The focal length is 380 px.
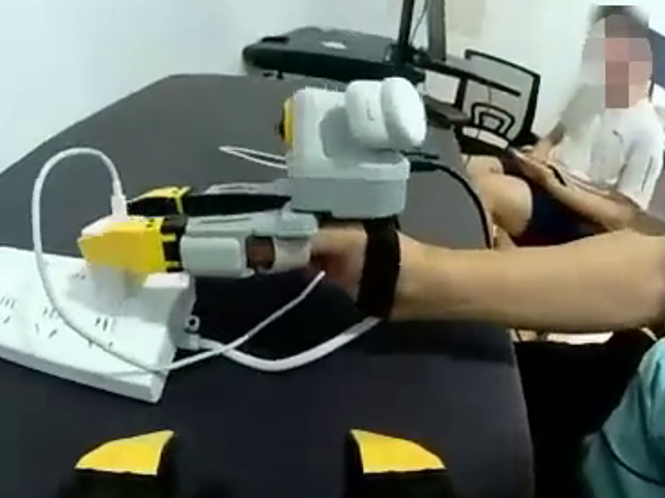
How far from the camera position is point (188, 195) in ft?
0.799

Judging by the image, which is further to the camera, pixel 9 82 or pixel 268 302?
pixel 9 82

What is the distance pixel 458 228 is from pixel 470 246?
0.113 ft

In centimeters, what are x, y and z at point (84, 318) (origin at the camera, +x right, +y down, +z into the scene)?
(-16.2, 4.6, 21.0)

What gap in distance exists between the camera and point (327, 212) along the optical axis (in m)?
0.200

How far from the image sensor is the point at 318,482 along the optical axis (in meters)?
0.192

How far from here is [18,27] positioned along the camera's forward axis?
364 mm

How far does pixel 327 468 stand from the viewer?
0.200m

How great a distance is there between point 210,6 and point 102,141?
0.724 metres

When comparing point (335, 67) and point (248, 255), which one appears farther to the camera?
point (335, 67)

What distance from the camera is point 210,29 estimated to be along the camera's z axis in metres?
0.994

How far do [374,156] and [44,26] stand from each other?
2.034 ft

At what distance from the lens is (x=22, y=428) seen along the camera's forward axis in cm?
16.5

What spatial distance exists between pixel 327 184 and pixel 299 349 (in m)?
0.131

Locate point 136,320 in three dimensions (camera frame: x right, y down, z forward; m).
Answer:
(-0.125, 0.046, 0.219)

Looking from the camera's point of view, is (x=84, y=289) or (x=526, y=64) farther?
(x=526, y=64)

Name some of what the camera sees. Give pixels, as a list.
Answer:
- white power strip [53,323]

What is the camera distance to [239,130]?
57.4cm
